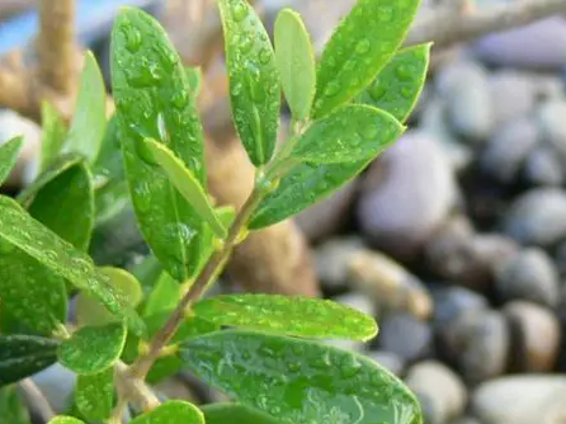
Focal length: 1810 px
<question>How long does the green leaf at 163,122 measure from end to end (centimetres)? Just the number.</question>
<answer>3.6</answer>
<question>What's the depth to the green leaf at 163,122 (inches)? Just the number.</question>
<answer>9.4</answer>
